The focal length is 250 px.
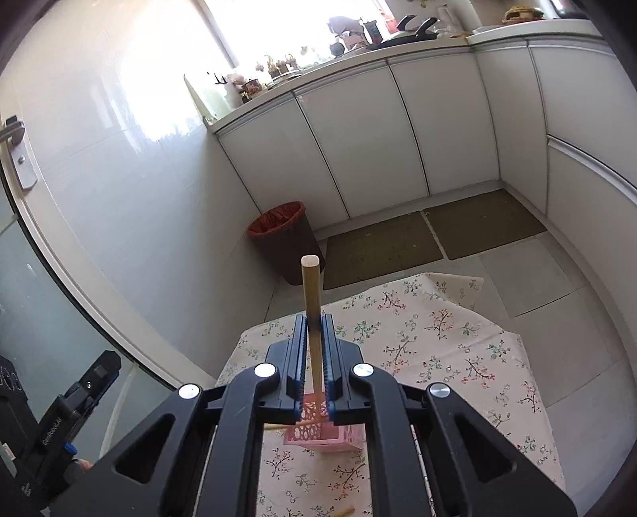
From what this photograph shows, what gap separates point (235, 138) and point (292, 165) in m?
0.29

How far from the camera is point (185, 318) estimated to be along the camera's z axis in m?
0.63

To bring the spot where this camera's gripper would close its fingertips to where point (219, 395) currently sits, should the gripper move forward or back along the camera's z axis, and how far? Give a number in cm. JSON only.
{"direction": "back", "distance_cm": 5.7}

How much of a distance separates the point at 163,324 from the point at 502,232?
48.08 inches

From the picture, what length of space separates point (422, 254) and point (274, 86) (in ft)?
3.97

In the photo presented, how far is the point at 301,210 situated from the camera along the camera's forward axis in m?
0.94

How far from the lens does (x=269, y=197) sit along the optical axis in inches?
44.86

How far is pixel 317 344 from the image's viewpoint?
124 millimetres

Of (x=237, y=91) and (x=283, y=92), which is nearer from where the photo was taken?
(x=283, y=92)

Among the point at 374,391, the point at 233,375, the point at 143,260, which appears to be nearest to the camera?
the point at 374,391

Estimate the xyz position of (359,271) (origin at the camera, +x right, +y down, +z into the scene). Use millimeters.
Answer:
(186, 32, 994)

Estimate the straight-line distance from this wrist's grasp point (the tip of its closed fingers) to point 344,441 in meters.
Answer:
0.20

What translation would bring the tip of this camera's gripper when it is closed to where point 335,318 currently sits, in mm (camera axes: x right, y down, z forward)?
(41, 75, 358)

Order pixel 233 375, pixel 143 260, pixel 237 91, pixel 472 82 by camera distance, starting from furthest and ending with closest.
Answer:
pixel 237 91, pixel 472 82, pixel 143 260, pixel 233 375

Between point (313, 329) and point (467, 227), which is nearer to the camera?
point (313, 329)

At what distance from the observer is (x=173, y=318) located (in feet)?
1.92

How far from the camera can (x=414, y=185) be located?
3.339ft

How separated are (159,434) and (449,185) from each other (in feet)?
4.03

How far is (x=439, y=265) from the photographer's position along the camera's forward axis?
0.82m

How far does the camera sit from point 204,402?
0.07 m

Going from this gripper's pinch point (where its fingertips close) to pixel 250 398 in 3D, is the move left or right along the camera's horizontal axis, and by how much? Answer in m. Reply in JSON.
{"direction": "left", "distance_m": 0.020}

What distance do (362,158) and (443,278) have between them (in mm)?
687

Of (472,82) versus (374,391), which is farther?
(472,82)

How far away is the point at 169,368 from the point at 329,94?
103.4cm

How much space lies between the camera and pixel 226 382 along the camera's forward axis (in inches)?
18.94

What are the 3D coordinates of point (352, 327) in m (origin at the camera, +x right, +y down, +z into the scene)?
(0.073, 0.123, 0.454)

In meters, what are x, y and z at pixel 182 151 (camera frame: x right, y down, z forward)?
(-0.485, -0.413, 0.745)
